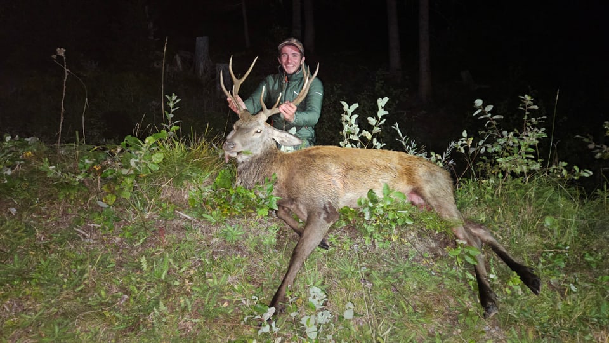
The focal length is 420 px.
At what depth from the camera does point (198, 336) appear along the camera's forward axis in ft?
10.2

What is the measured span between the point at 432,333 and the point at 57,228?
347 cm

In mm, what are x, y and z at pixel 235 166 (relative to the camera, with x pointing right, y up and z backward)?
(-785, 61, -4770)

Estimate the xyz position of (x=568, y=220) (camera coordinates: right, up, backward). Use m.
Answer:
(2.84, -0.53, -4.49)

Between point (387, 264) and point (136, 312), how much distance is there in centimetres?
216

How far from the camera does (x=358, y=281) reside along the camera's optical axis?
142 inches

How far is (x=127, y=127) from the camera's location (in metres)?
12.1

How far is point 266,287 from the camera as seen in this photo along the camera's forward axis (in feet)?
11.7

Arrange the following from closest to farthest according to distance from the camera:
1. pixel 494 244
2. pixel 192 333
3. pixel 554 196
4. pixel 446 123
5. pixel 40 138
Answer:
pixel 192 333, pixel 494 244, pixel 554 196, pixel 40 138, pixel 446 123

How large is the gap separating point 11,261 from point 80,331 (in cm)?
104

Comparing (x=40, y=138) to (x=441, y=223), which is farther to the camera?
(x=40, y=138)

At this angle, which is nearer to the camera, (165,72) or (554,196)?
(554,196)

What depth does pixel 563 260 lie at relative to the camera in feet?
13.1

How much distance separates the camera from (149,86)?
47.8ft

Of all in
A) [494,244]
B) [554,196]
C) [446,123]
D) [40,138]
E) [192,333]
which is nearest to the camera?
[192,333]

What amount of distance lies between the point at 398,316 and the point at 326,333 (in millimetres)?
621

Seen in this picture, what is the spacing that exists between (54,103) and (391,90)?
1022 cm

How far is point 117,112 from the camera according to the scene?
1238 centimetres

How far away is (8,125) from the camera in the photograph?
11.3 m

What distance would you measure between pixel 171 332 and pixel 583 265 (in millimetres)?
3769

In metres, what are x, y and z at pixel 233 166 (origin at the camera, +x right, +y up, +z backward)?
(-0.81, 0.05, -4.80)

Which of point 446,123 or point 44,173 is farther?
point 446,123

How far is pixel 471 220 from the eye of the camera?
4.43 meters
